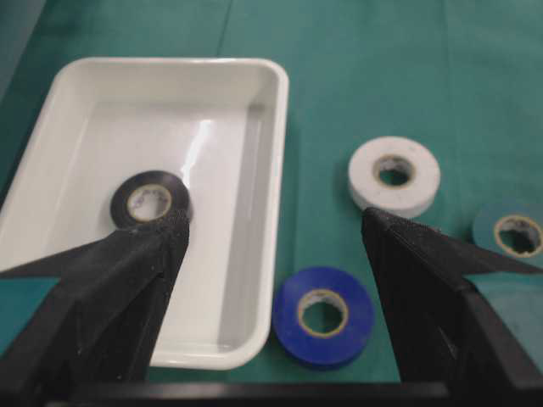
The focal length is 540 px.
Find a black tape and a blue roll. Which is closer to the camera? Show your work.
Black tape: pixel (161, 186), depth: about 46.6 cm
Blue roll: pixel (317, 284), depth: about 41.2 cm
Comparison: 41.2 < 46.6
Answer: blue roll
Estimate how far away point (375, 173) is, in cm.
46.8
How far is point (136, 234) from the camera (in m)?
0.120
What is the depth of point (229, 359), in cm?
36.6
